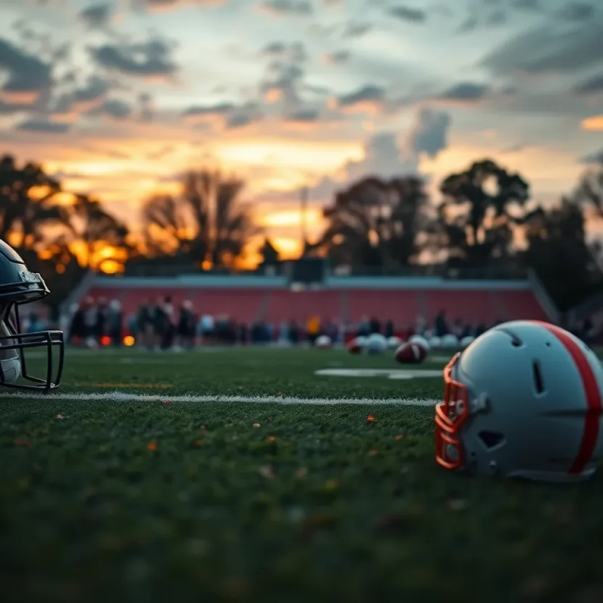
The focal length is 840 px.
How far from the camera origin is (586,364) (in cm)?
353

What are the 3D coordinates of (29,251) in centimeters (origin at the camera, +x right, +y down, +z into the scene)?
(-1643, -304, 5062)

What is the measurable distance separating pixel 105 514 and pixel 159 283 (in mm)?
47143

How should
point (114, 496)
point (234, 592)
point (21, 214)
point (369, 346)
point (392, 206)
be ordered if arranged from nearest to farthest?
point (234, 592), point (114, 496), point (369, 346), point (21, 214), point (392, 206)

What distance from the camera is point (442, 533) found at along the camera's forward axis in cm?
263

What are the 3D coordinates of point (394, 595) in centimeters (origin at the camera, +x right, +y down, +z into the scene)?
(23, 72, 207)

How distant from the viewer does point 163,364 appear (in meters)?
13.6

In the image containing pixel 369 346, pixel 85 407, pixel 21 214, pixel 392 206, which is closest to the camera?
pixel 85 407

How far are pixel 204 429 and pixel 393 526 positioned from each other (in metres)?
2.25

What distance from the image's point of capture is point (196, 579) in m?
2.14

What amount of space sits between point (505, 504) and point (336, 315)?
43.0 meters

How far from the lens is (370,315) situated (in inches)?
1810

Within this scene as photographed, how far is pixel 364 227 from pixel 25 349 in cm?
4610

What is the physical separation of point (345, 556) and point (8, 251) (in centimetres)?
390

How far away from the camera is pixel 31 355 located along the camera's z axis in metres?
15.5

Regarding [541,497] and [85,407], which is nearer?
[541,497]

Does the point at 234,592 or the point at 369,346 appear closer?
the point at 234,592

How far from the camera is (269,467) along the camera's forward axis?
3619 millimetres

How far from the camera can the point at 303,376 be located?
411 inches

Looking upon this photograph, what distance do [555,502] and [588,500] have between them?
0.14m

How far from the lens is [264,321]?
4394 centimetres

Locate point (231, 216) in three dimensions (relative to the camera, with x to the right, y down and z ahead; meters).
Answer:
(-5.23, -6.33, 62.41)

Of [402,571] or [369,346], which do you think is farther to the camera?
[369,346]
